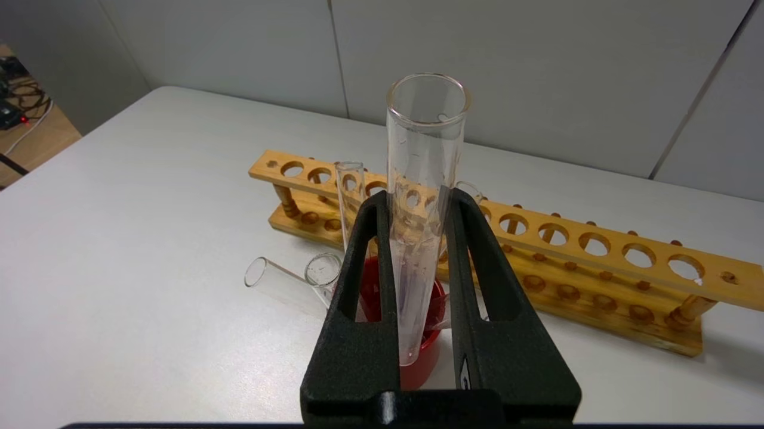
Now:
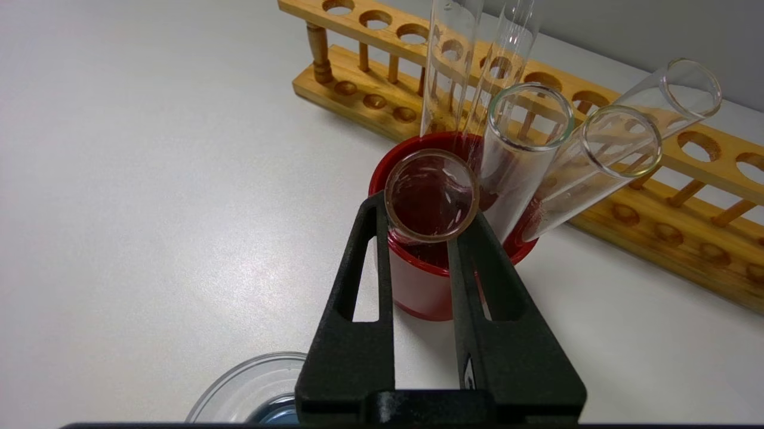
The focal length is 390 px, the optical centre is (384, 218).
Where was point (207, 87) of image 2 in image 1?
[202, 234]
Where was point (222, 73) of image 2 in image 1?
[213, 220]
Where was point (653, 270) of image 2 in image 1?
[564, 323]
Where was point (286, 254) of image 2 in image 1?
[277, 362]
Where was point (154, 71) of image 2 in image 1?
[160, 227]
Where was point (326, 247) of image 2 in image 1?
[308, 350]
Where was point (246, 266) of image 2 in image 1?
[248, 377]
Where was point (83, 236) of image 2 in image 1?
[117, 375]
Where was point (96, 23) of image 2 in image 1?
[111, 195]
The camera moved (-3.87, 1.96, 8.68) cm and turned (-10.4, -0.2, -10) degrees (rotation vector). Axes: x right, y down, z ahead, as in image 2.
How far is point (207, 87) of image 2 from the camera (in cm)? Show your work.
In image 1: (202, 234)
Lens distortion: small
Corrected for the turn = (202, 234) rotated by (10.4, 0.2, 10) degrees = (207, 131)
Shift in y = 131 - 87 = 44 px
Pixels from centre = 131 - 218 = -87 px
Depth = (focal length * move down - pixels from centre * move ahead) / shift = (390 * 1.96 - (-87) * 8.68) / 44 = (764.4 - (-755.16)) / 44 = 1519.56 / 44 = 34.5 cm
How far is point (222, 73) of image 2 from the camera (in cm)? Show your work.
In image 1: (213, 220)
Lens distortion: small
Corrected for the turn = (213, 220) rotated by (10.4, 0.2, 10) degrees = (219, 118)
Shift in y = 118 - 73 = 45 px
Pixels from centre = 118 - 218 = -100 px
Depth = (focal length * move down - pixels from centre * move ahead) / shift = (390 * 1.96 - (-100) * 8.68) / 45 = (764.4 - (-868)) / 45 = 1632.4 / 45 = 36.3 cm
